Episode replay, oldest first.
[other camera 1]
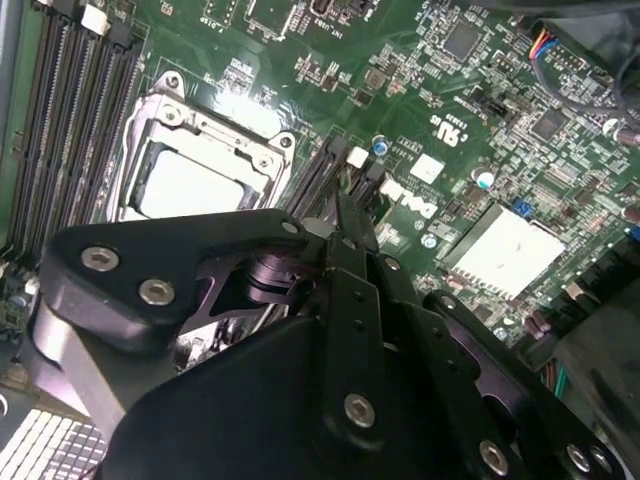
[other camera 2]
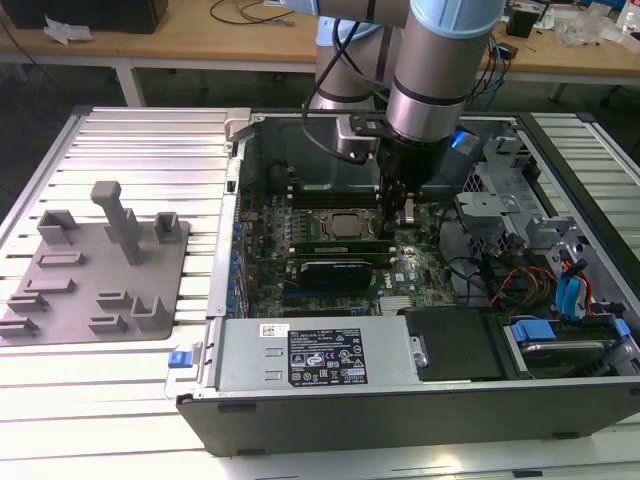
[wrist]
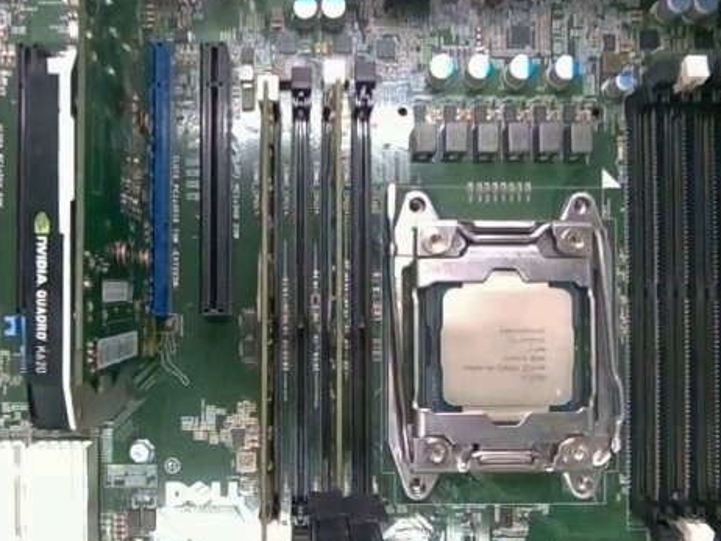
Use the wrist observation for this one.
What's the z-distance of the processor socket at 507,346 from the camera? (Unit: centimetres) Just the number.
20.6
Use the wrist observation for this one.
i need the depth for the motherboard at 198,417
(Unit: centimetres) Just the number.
20.3
